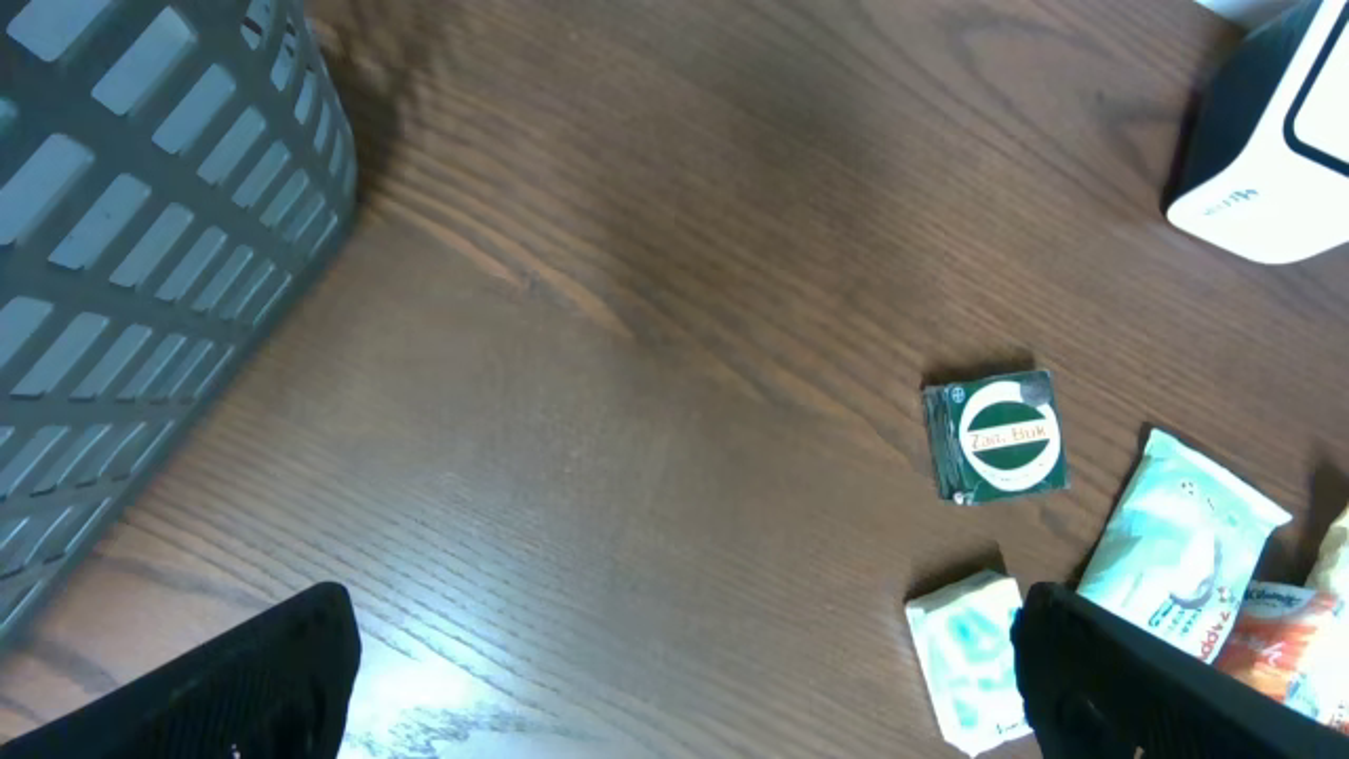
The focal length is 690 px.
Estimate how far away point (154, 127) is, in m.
0.170
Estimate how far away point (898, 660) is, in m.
0.352
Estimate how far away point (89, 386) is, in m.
0.213
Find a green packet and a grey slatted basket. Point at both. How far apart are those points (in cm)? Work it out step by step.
Green packet: pixel (995, 433), depth ~ 34.5 cm
Grey slatted basket: pixel (180, 144), depth ~ 18.2 cm
Difference across the image ~ 30.8 cm
Depth difference = 34.5 - 18.2 = 16.3 cm
Distance = sqrt(difference across the image**2 + depth difference**2) = sqrt(30.8**2 + 16.3**2) = 34.8 cm
